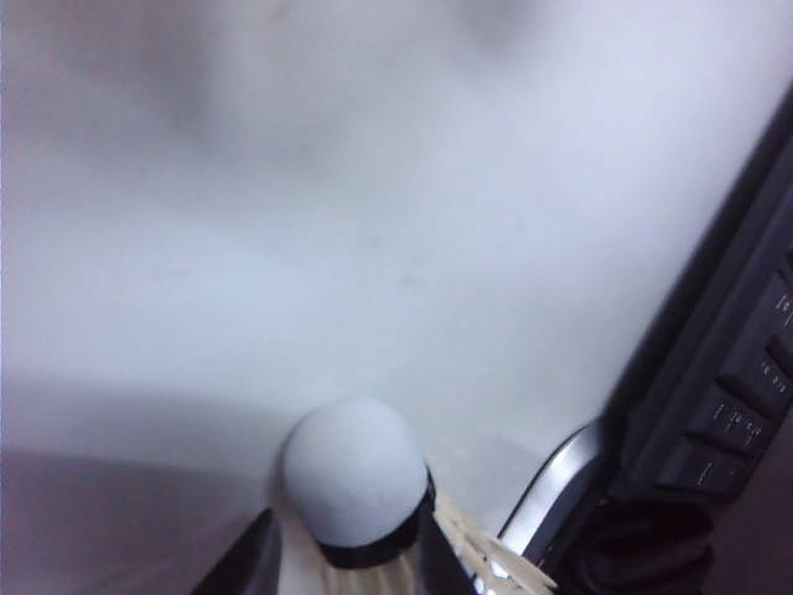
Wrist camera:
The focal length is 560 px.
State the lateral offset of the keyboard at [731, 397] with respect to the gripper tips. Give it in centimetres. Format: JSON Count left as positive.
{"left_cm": -11.2}
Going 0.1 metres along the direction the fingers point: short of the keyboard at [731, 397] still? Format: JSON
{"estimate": false}
